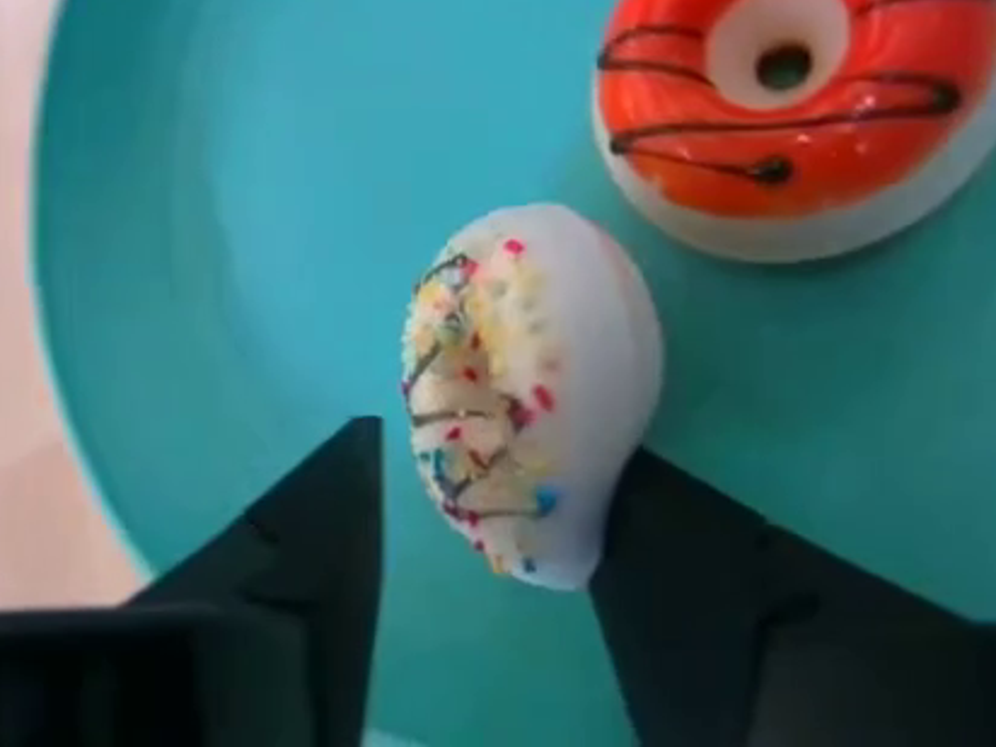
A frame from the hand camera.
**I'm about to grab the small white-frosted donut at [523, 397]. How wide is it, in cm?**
3.0 centimetres

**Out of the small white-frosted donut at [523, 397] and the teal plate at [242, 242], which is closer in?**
The small white-frosted donut

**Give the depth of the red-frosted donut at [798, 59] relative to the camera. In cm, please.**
10.1 centimetres

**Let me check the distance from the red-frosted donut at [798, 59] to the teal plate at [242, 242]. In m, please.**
0.108 metres

